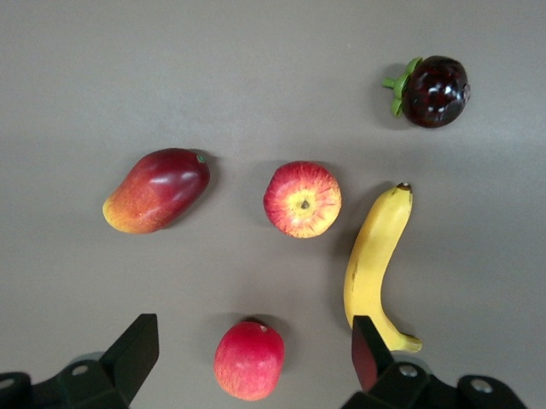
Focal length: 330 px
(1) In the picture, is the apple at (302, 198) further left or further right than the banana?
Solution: Left.
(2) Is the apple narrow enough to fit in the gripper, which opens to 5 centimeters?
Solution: No.
